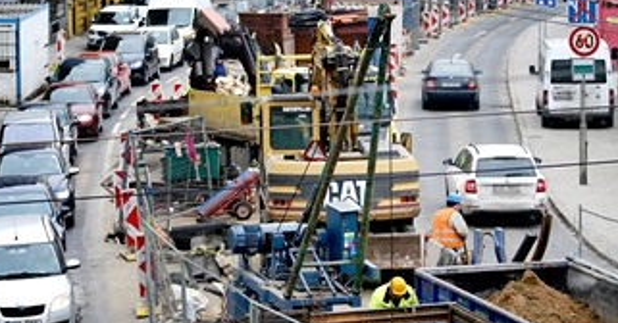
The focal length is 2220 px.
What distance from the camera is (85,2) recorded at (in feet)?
261

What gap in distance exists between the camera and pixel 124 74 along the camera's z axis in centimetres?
5692

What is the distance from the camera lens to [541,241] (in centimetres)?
3072

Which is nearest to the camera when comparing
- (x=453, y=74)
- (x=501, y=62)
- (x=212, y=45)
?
(x=212, y=45)

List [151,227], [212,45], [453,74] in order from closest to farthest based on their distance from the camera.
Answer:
1. [151,227]
2. [212,45]
3. [453,74]

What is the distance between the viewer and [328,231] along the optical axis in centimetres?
3050

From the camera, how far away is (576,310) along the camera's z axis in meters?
26.3

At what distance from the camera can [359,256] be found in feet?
89.6

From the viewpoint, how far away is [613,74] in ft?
190

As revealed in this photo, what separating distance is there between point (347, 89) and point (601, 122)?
20.0 meters

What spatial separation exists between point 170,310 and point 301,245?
2.34 metres

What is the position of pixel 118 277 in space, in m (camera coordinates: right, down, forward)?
(-2.96, 1.81, 34.48)

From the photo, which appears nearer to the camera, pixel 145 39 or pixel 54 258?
pixel 54 258

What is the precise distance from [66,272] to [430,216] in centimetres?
1184

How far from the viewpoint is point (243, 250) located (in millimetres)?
30075

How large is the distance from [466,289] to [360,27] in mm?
23516

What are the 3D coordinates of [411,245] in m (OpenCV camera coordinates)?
(1.52, 1.24, 32.91)

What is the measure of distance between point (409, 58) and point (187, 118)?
1150 inches

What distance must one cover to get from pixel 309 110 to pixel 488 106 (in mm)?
21489

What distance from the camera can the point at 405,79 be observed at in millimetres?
64645

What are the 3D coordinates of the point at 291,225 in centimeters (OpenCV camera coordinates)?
(-24, 91, 3118)

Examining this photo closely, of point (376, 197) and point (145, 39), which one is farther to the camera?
point (145, 39)

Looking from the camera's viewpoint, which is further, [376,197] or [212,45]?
[212,45]
